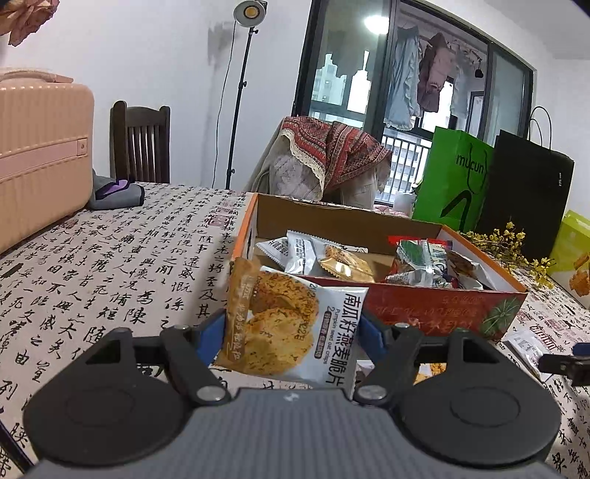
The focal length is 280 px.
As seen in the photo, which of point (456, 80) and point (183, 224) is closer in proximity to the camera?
point (183, 224)

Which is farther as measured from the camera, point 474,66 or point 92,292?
point 474,66

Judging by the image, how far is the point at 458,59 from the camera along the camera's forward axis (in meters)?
2.109

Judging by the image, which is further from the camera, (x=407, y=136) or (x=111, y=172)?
(x=407, y=136)

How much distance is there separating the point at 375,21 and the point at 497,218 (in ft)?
6.473

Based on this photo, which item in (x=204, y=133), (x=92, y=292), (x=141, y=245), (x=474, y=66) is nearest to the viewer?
(x=92, y=292)

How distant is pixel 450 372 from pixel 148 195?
62.9 centimetres

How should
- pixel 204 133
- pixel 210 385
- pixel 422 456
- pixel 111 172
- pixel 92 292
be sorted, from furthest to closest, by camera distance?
pixel 204 133 → pixel 111 172 → pixel 92 292 → pixel 210 385 → pixel 422 456

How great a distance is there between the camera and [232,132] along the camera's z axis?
5.165ft

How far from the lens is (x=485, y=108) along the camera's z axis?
1.808 metres

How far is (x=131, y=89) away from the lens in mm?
704

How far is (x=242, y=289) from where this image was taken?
0.135m

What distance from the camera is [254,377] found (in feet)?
0.608

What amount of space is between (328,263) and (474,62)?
3576 millimetres

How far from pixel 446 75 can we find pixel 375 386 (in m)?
3.052

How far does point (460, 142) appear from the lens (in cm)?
51.6

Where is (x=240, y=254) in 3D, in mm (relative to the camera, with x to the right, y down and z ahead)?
(-40, 6, 211)

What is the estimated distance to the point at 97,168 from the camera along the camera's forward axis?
0.632m

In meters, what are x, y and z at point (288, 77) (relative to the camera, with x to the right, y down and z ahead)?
(-0.031, -1.146, 1.637)

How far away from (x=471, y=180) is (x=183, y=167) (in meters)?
1.417

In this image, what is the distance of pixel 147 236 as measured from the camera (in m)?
0.366

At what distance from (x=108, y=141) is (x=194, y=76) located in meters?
0.878

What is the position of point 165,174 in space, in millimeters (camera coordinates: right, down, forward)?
(-537, -299, 1049)
